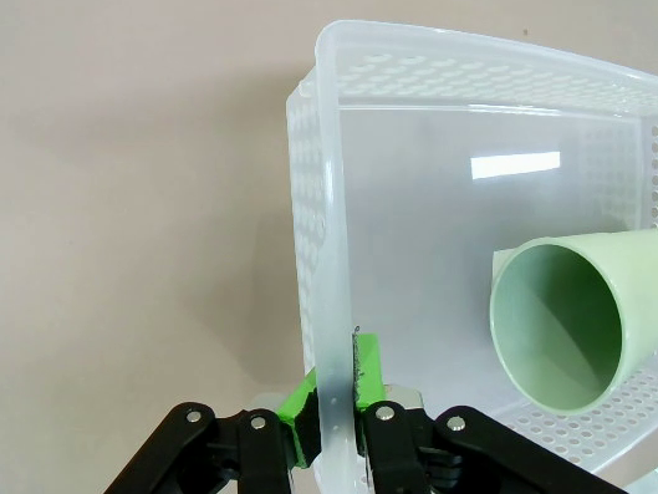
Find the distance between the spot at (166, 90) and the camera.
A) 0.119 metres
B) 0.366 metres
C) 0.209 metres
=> C
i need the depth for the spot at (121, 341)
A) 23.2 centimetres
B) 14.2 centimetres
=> A
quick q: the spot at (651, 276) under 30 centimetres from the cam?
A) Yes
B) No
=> A
